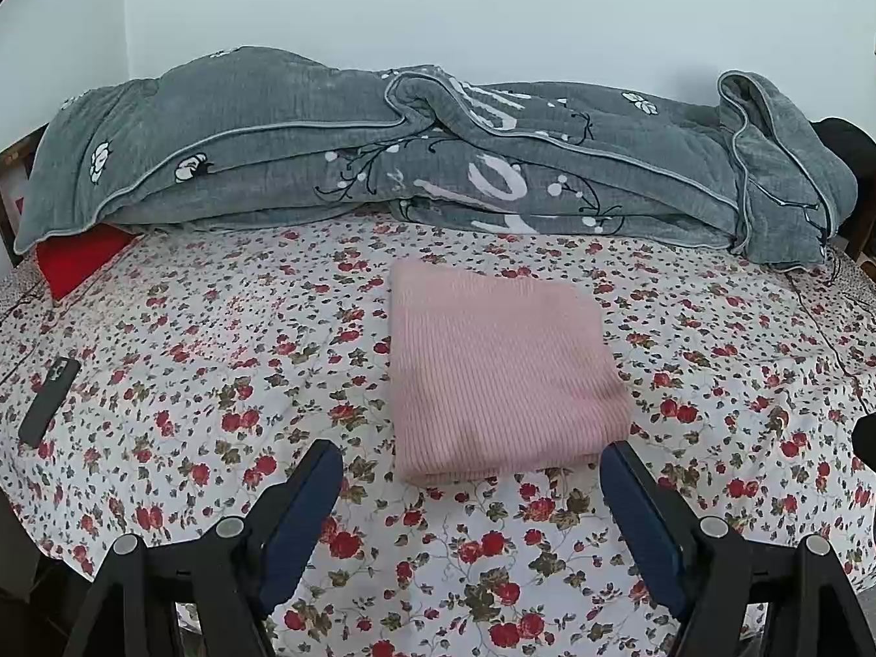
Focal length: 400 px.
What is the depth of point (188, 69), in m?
0.502
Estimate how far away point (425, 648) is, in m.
0.232
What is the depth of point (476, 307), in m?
0.401
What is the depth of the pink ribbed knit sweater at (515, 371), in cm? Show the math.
Actual size ≈ 19.1 cm
Opposite edges: (390, 371), (616, 371)
Apparent size = 616 - 390 = 226 px
Distance from the camera = focal length * actual size / apparent size = 400 * 19.1 / 226 = 33.8 cm
